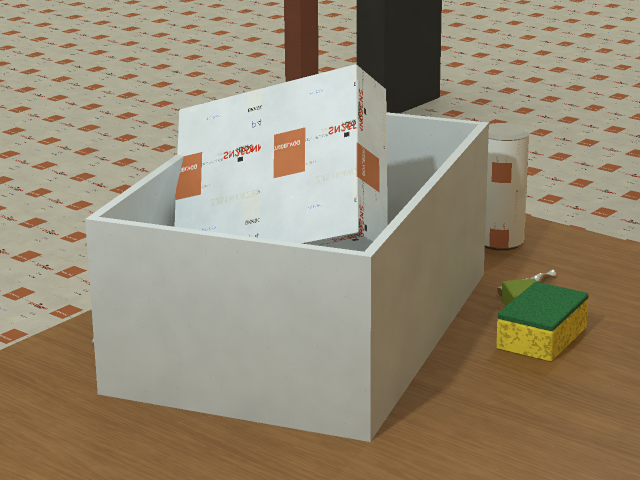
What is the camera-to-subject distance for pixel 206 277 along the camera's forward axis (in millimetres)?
1277

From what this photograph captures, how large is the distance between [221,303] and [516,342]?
309mm

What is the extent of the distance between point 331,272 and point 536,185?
2950mm

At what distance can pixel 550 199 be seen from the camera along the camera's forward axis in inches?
158.13

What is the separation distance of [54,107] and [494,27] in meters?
1.824

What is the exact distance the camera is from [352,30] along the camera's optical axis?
5.745 m

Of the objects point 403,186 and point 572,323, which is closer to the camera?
point 572,323

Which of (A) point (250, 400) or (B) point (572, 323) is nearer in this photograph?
(A) point (250, 400)

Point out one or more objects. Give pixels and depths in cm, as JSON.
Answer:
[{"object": "box", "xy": [289, 162], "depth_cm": 138.7}, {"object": "sponge", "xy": [542, 321], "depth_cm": 140.8}]

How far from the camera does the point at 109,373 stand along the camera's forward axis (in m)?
1.350

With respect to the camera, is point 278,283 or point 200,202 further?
point 200,202

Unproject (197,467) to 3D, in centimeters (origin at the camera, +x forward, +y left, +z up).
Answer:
(124.2, 10.1, -18.8)

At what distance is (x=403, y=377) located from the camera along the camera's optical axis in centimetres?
135.3

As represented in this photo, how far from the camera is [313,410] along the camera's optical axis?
128.7cm

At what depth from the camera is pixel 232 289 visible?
127.2 centimetres

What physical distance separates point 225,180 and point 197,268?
0.164 m

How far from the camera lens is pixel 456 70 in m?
5.207

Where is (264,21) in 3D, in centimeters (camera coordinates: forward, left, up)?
(589.1, 21.7, 85.5)
